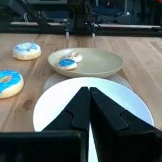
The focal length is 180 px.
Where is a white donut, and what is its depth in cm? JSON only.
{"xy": [27, 50], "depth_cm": 52.5}
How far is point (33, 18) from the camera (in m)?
0.759
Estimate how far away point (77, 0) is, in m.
0.665
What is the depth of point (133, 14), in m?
3.100
